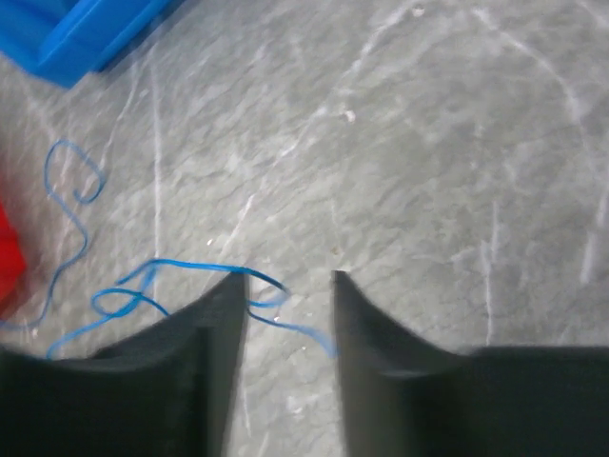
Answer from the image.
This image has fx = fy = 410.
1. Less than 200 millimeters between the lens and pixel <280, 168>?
nope
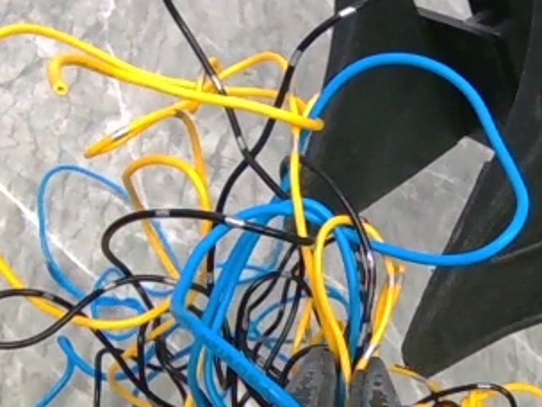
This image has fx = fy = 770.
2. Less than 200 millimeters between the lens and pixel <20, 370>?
nope
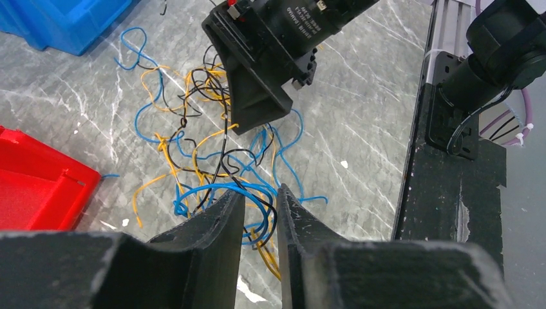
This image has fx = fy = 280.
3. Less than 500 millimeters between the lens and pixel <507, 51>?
yep
